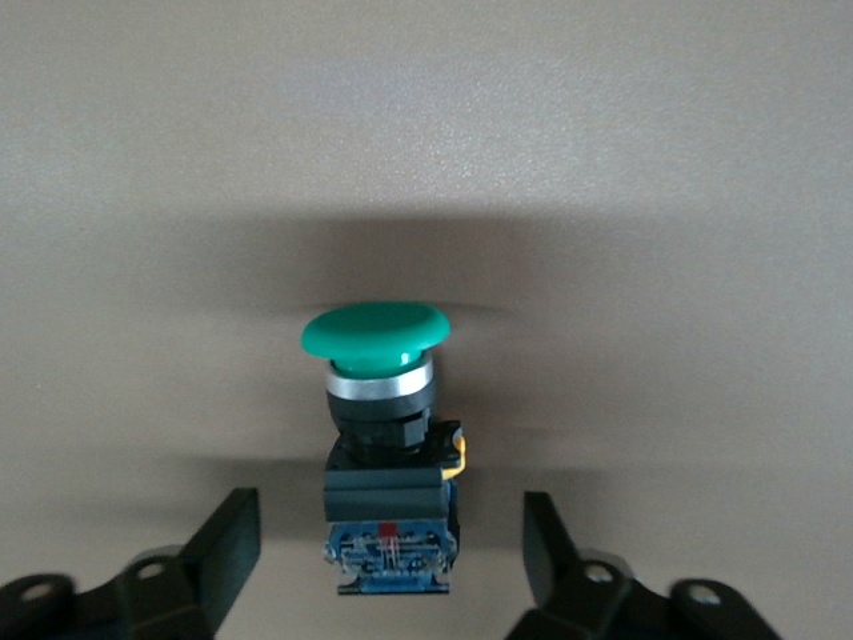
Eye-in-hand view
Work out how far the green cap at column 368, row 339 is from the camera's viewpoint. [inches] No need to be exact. The camera is 5 in from the green cap at column 368, row 339.
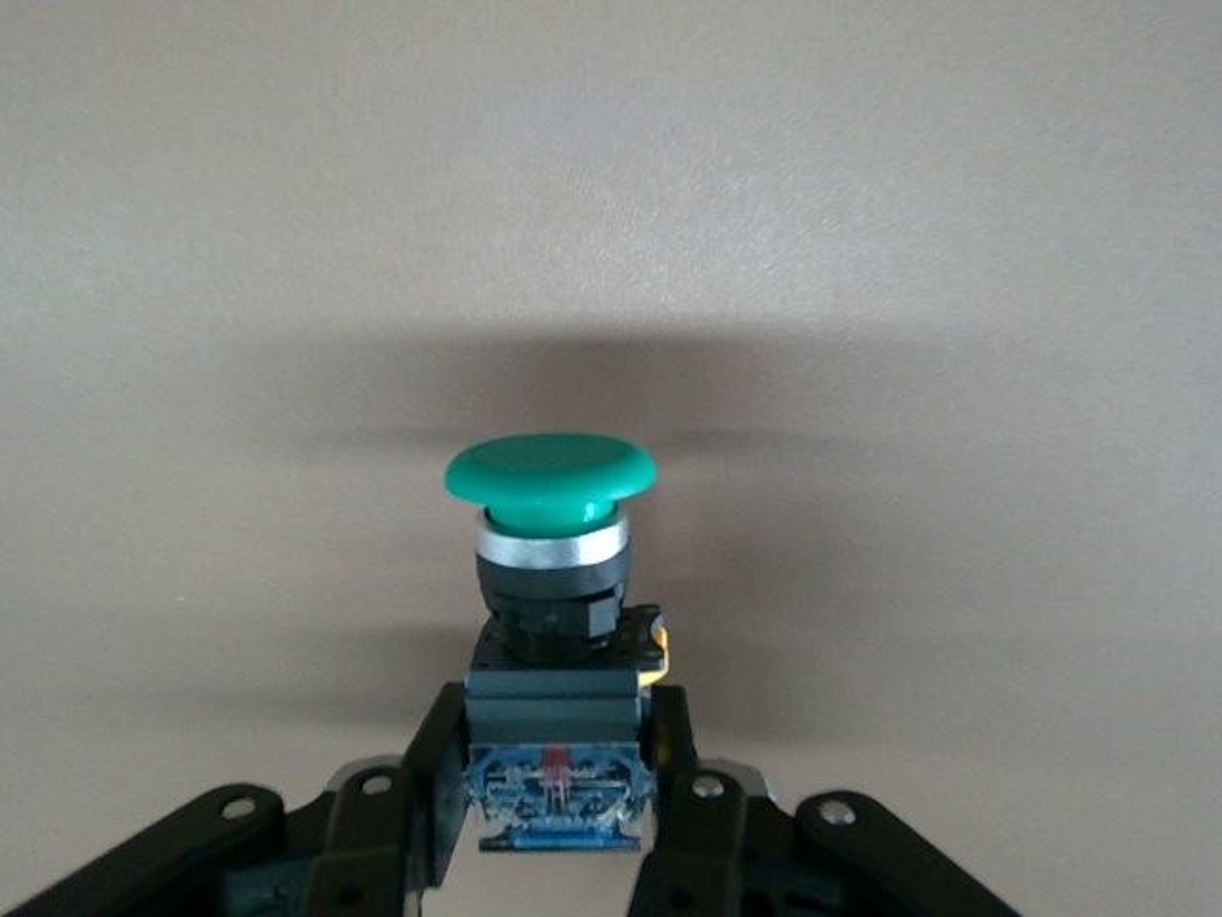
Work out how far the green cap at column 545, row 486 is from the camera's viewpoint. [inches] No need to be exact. The camera is 5 in from the green cap at column 545, row 486.
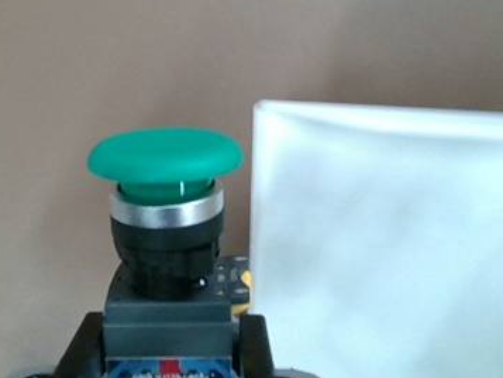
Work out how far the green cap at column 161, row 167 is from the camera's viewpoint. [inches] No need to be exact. The camera is 5 in from the green cap at column 161, row 167.
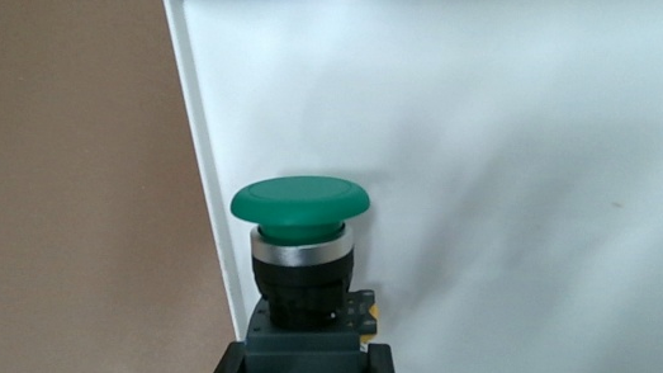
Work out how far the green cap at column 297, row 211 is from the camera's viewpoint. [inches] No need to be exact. The camera is 5 in from the green cap at column 297, row 211.
